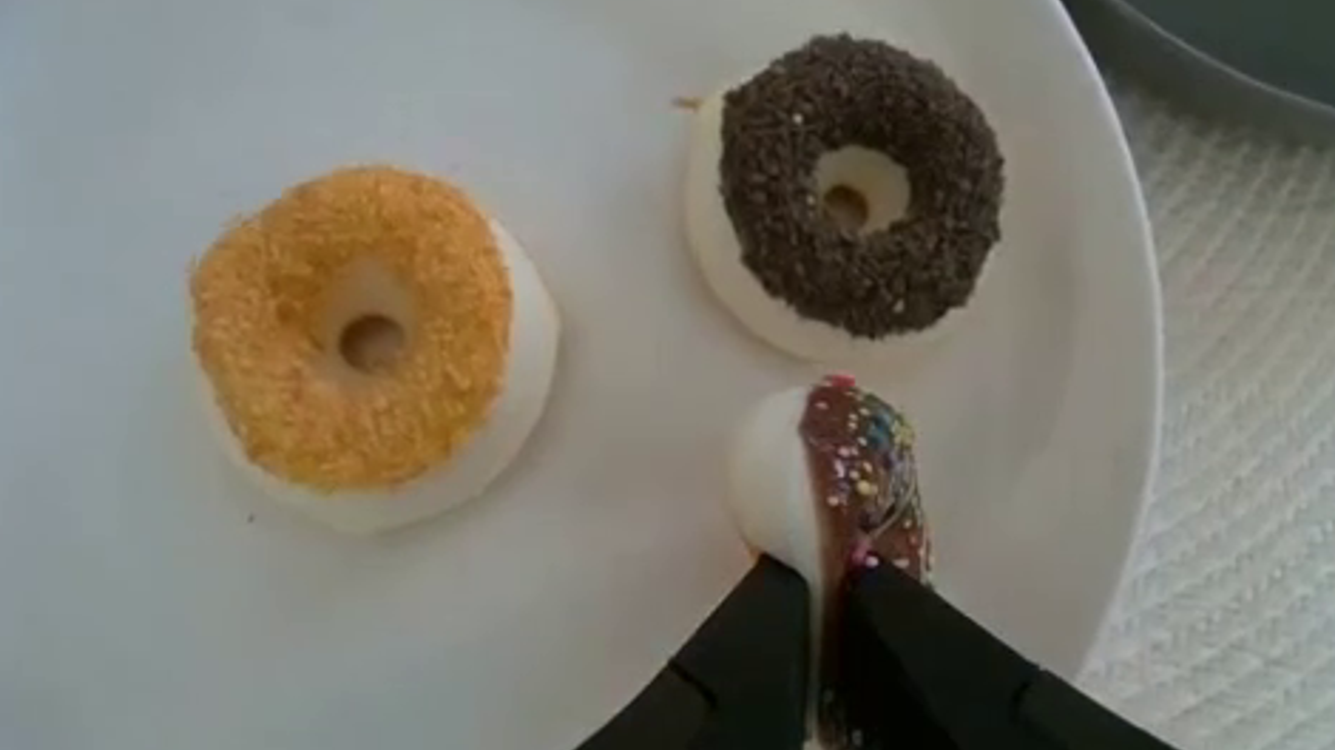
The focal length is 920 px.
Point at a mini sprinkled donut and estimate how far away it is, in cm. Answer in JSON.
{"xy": [370, 302], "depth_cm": 11.5}
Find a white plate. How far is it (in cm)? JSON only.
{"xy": [75, 75], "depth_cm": 13.2}
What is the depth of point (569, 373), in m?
0.141
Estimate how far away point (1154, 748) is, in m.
0.061
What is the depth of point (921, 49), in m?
0.145
